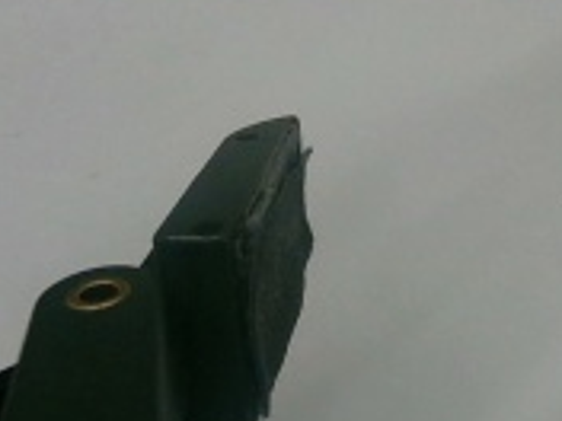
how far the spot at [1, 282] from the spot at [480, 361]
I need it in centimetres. About 14.3 cm
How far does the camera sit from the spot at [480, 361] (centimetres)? About 20.3 cm
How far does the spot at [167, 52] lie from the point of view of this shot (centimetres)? About 26.2 cm
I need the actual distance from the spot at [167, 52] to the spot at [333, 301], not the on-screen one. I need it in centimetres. About 11.3 cm
